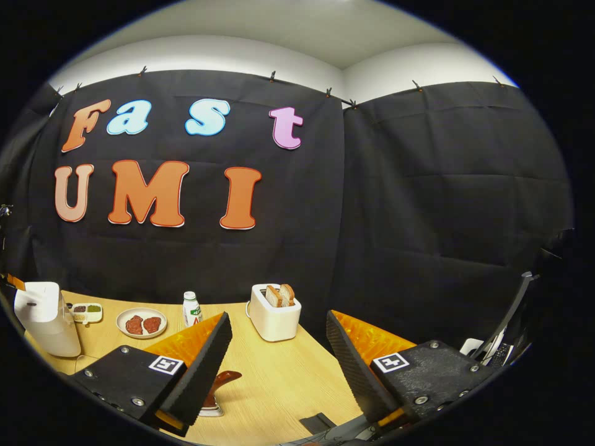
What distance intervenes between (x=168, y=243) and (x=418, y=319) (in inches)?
43.54

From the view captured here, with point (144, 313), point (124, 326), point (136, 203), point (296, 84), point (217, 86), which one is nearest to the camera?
point (124, 326)

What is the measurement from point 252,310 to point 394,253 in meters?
0.621

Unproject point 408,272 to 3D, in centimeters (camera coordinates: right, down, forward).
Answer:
(46.2, 22.3, 70.5)

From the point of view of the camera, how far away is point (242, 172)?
81.2cm

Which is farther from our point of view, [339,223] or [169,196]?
[339,223]

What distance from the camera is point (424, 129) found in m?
0.687

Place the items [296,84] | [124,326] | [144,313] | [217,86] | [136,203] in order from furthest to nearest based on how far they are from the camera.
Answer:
[296,84], [217,86], [136,203], [144,313], [124,326]

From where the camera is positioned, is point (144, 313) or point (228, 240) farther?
point (228, 240)

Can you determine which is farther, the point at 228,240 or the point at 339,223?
the point at 339,223

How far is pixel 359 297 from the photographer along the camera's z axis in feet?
2.785

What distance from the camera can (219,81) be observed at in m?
0.694

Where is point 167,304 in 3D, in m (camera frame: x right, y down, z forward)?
(-0.545, 0.398, 0.651)

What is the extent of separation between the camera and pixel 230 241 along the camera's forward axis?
825 millimetres

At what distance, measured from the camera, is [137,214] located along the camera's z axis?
626 mm

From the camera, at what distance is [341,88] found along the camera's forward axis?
1.432 m

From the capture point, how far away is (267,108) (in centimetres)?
82.9

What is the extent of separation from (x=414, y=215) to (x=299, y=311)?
618 millimetres

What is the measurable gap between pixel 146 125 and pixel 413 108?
4.165 ft

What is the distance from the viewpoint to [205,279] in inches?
31.05

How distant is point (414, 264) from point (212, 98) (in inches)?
47.76

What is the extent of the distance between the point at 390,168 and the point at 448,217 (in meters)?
0.377

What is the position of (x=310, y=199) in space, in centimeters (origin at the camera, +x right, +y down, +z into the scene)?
(6.3, -12.9, 97.2)
